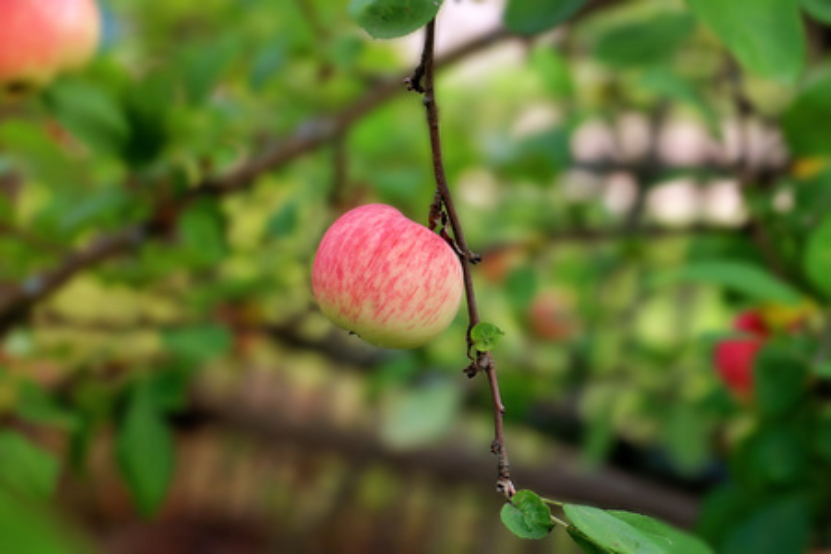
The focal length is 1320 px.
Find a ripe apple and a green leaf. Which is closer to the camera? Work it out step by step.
Ripe apple: pixel (386, 277), depth ≈ 56.2 cm
Green leaf: pixel (737, 279), depth ≈ 76.3 cm
Comparison: 56.2 < 76.3
Closer to the camera: ripe apple
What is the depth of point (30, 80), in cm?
88.8
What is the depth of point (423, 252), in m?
0.561
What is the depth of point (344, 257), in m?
0.561
